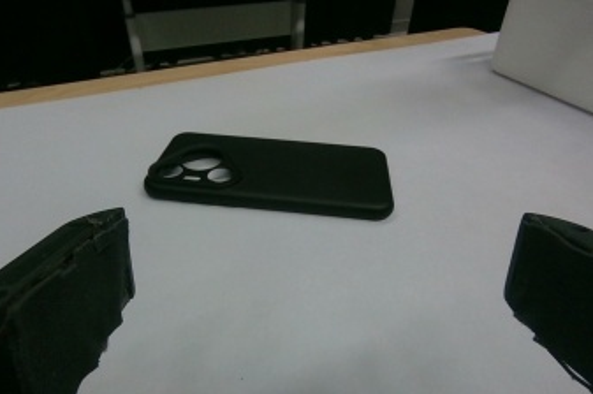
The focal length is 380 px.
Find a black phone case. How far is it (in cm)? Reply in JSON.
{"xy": [294, 176], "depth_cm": 26.0}
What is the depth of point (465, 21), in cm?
128.3
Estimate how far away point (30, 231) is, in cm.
22.5
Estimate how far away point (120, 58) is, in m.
1.61
